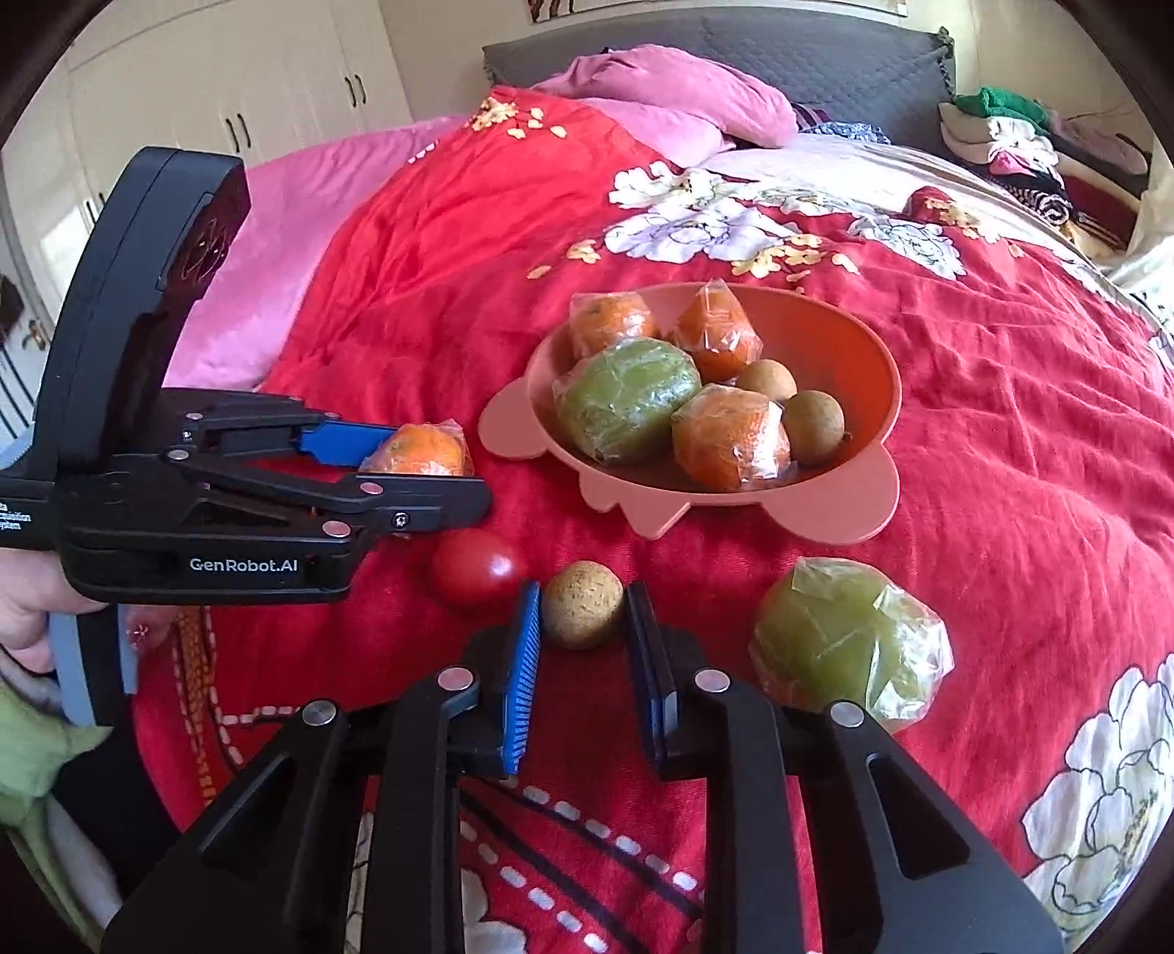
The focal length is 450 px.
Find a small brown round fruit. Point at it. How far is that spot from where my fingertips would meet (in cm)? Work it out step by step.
Where the fingertips would meet: pixel (585, 607), depth ≈ 12.9 cm
Small brown round fruit: pixel (582, 602), depth ≈ 11.2 cm
Forward = object depth - fingertip depth = 11.2 - 12.9 = -1.7 cm
Right of the fingertips ≈ -0.1 cm
Down from the fingertips ≈ -0.6 cm
Total distance = √(forward² + right² + down²) = √((-1.7)² + (-0.1)² + (-0.6)²) = 1.8 cm
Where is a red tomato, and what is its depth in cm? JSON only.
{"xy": [478, 565], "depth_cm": 12.9}
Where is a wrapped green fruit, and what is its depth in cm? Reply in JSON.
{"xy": [843, 638], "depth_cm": 7.8}
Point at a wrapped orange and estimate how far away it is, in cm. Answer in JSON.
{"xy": [425, 450], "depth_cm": 15.7}
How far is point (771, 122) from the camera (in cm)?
67.4
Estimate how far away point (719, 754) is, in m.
0.061
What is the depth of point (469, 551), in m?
0.131
